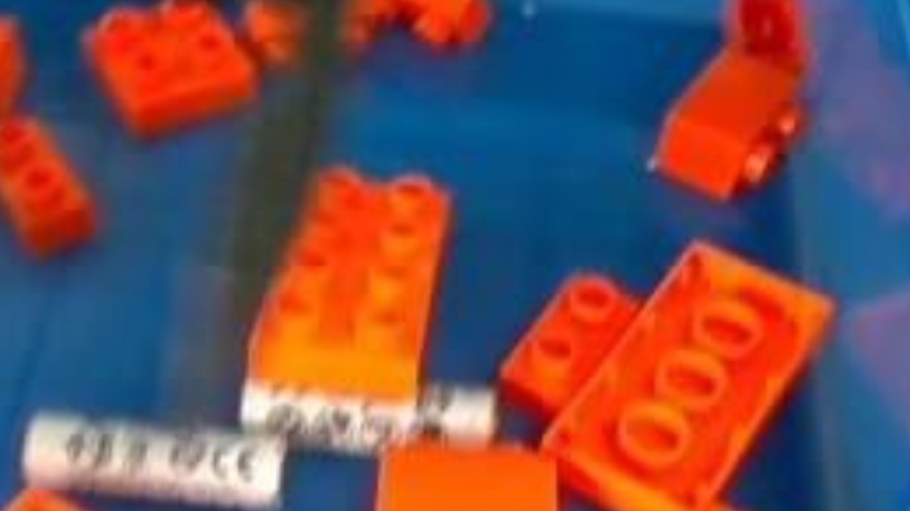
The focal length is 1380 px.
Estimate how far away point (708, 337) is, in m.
0.25
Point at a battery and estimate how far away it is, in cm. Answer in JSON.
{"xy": [75, 453], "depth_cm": 23.0}
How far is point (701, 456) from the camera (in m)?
0.23
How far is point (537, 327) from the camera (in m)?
0.25
